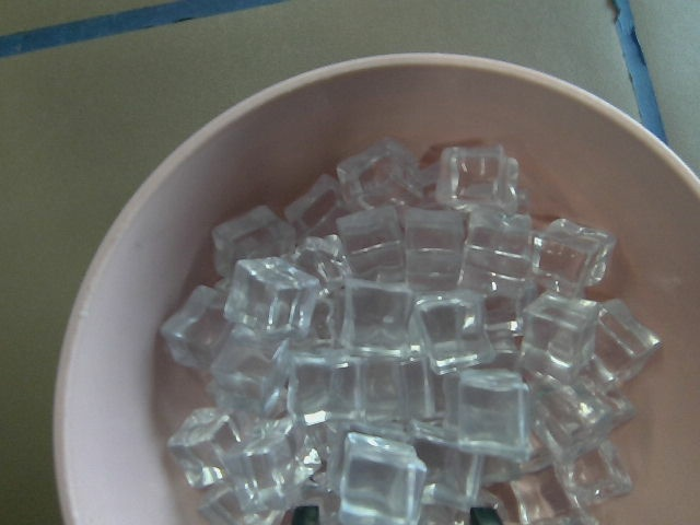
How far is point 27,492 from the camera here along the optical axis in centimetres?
22.4

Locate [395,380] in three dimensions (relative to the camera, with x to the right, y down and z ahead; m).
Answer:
(0.015, 0.041, 0.173)

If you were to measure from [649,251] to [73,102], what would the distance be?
0.249 m

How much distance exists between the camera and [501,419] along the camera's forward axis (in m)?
0.168

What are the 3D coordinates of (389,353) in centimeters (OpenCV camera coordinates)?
(1.3, 3.2, 17.4)

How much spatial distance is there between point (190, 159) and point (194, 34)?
0.131 metres

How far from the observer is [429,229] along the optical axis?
0.600 ft

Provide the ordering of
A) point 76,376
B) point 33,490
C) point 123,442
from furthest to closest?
point 33,490, point 123,442, point 76,376

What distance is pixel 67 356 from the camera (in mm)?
133

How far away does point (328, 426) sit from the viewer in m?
0.172

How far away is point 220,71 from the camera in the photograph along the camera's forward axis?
0.239 metres

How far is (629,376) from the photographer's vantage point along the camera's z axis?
187 mm

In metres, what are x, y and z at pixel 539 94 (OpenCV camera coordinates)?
(0.056, -0.049, 0.149)

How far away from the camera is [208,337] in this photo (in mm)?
178

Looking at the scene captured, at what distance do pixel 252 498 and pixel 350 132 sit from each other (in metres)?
0.129

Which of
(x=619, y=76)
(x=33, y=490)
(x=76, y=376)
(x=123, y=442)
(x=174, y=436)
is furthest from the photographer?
(x=619, y=76)

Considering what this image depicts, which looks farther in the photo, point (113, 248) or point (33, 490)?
point (33, 490)

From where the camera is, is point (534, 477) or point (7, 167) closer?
point (534, 477)

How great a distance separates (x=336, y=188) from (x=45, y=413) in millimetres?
167

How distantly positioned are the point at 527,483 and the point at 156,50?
24.4cm

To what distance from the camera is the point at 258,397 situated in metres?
0.172

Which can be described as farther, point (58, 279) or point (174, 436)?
point (58, 279)
